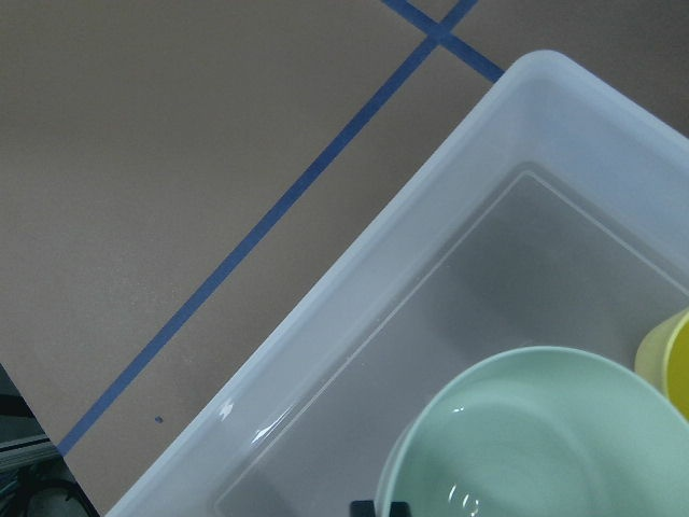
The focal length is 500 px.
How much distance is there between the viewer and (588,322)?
27.8 centimetres

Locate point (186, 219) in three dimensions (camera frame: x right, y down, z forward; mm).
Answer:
(-114, -30, 361)

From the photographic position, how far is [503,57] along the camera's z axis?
314 mm

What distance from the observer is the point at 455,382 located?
0.20 metres

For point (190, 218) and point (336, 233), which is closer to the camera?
point (336, 233)

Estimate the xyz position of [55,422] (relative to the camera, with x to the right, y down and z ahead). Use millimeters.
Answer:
(-213, 119, 367)

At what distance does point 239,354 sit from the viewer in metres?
0.33

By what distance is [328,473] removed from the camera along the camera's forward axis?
1.002ft

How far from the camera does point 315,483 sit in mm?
307

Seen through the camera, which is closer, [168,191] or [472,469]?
[472,469]

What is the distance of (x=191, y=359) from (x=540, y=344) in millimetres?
225

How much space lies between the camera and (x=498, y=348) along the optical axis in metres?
0.29

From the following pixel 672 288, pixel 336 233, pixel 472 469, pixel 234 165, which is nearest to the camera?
pixel 472 469

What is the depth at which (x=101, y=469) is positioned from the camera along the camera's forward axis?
0.35 metres

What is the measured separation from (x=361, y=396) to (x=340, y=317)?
0.170 ft

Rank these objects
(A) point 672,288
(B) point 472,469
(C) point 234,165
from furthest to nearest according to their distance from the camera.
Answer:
(C) point 234,165, (A) point 672,288, (B) point 472,469

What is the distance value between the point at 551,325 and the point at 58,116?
15.91 inches

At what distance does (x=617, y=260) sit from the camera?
0.28 meters

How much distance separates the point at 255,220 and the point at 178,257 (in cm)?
6.4

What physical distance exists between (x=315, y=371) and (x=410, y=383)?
0.197 ft

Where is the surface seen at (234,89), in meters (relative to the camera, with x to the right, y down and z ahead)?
(-0.081, -0.125, 0.365)

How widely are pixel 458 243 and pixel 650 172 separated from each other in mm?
107
